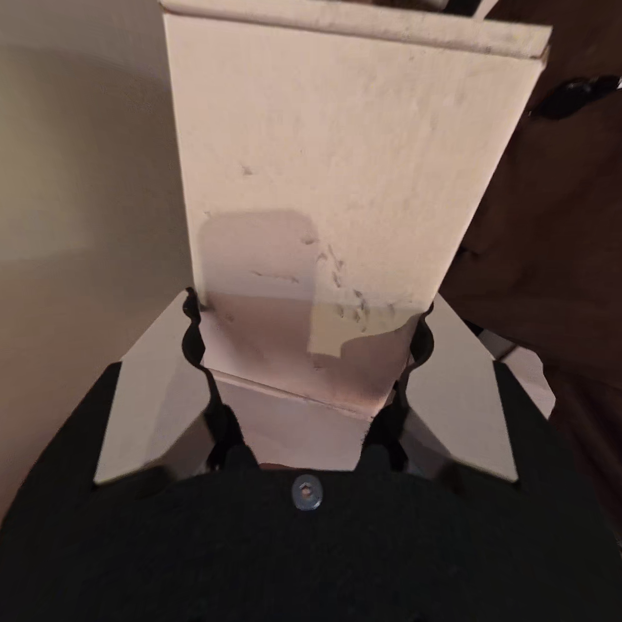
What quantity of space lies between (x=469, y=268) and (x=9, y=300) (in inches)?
17.84

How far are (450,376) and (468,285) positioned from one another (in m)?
0.352

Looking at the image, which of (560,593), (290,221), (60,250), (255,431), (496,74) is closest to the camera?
(560,593)

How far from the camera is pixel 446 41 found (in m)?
0.067

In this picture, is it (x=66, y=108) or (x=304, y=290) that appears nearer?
(x=304, y=290)

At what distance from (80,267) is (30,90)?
0.316 feet

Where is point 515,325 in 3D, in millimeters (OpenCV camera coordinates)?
(284, 20, 362)

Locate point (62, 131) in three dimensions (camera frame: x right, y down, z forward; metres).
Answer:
(-0.145, -0.105, 0.152)

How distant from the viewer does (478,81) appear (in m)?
0.070

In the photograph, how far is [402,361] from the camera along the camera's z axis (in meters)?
0.122

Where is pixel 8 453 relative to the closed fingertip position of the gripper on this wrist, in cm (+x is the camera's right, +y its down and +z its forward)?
(-20.5, 11.1, 2.4)

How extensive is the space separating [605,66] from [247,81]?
36.3 centimetres

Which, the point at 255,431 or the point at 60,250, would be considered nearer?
the point at 60,250

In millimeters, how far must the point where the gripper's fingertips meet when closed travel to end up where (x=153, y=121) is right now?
154

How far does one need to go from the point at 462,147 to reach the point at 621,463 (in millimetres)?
450

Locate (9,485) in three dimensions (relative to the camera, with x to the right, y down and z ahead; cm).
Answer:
(-21.0, 12.1, 18.2)

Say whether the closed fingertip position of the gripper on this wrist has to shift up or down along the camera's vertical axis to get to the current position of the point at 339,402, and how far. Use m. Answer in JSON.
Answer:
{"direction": "down", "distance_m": 0.065}

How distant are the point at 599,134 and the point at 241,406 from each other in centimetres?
44.6

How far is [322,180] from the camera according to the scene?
0.089 meters

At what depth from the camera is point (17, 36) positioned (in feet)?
0.443

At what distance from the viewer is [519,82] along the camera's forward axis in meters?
0.068

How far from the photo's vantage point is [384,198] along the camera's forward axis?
0.089 metres

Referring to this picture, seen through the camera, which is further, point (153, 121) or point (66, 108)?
point (153, 121)

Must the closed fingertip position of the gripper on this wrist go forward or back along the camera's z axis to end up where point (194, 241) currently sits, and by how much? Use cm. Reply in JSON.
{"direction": "back", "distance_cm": 4.2}

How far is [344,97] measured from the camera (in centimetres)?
7.7

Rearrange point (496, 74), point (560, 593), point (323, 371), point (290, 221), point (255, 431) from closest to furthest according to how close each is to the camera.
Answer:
point (560, 593) < point (496, 74) < point (290, 221) < point (323, 371) < point (255, 431)

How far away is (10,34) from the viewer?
0.134m
